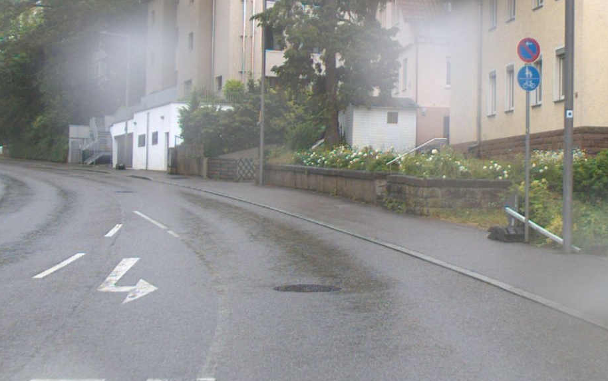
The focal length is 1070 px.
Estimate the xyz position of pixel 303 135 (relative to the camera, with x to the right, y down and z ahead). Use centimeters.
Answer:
(-2, -203, 4192)

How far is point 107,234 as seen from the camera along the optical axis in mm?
20701

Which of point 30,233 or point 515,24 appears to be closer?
point 30,233

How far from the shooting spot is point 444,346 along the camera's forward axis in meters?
8.69

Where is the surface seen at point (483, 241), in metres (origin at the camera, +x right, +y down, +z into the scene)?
(3.03, 0.83, 18.03)

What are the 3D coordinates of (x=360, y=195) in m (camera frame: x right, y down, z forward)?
(1.60, 0.12, 30.06)

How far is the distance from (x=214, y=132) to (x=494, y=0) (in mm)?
17757

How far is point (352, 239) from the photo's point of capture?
65.0ft

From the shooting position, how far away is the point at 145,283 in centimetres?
1324

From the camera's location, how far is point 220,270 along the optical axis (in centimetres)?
1480

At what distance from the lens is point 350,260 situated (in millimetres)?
16180

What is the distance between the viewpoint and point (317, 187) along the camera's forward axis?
35.0 meters

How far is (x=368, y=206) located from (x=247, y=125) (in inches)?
862

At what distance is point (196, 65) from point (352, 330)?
58412 mm

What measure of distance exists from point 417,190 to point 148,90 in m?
56.3

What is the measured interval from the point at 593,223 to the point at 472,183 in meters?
6.97

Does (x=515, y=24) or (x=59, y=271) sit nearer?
(x=59, y=271)

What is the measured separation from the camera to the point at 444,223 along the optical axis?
2303 cm

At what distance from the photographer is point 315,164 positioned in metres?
37.0

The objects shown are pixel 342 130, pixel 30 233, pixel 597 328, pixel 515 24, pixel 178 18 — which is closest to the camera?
pixel 597 328

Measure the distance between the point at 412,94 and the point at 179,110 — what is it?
56.9 ft

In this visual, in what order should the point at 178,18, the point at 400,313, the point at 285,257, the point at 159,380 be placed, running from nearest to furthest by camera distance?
the point at 159,380
the point at 400,313
the point at 285,257
the point at 178,18
